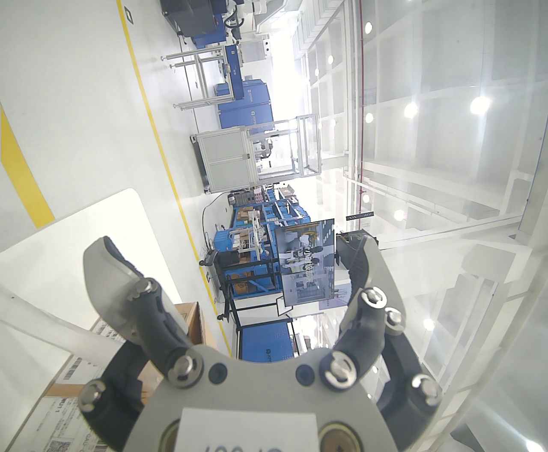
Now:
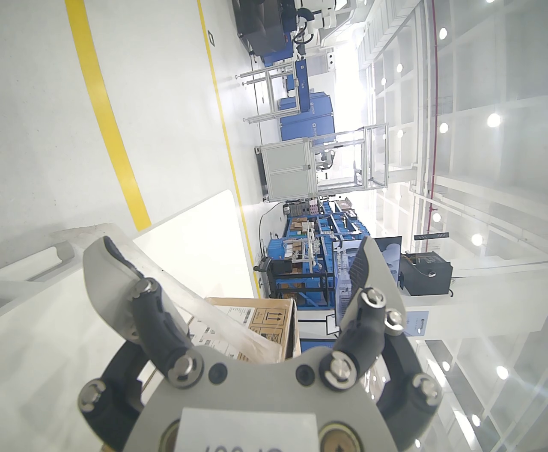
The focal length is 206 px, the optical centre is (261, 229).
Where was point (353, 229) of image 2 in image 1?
[296, 214]
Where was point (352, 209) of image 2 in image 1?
[294, 196]
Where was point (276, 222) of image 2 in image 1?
[221, 213]
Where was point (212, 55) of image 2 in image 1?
[130, 34]
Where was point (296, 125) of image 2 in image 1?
[235, 113]
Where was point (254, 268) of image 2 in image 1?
[200, 262]
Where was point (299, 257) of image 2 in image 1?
[247, 246]
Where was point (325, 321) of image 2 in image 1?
[275, 303]
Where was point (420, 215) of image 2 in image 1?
[352, 197]
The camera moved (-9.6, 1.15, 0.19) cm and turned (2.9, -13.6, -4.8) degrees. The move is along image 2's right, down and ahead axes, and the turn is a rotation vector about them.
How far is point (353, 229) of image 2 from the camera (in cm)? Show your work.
Match in image 1: (296, 214)
Lens distortion: small
With the camera's turn undone = (296, 214) rotated by (-2.9, 13.6, 4.8) degrees = (350, 229)
Parallax in x = 350 - 353 = -3 px, too small to triangulate
Depth ~ 512.8 cm
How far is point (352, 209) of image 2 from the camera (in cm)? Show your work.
Match in image 1: (294, 196)
Lens distortion: small
With the camera's turn undone = (294, 196) rotated by (-2.9, 13.6, 4.8) degrees = (349, 210)
Parallax in x = 349 - 352 = -3 px, too small to triangulate
Depth ~ 627.3 cm
